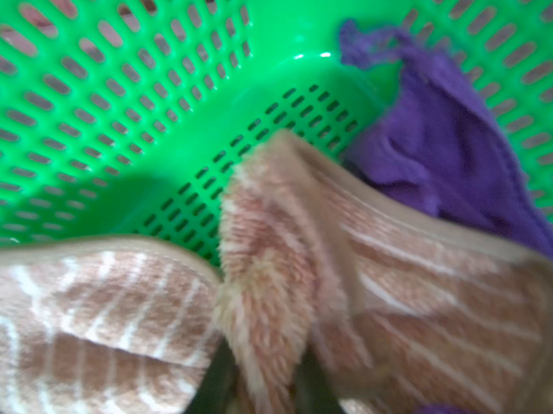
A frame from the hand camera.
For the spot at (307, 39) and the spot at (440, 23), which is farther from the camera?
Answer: the spot at (307, 39)
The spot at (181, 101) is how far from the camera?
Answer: 12.3 cm
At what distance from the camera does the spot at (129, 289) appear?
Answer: 10.1 cm
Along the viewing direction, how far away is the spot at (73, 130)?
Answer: 9.9 cm
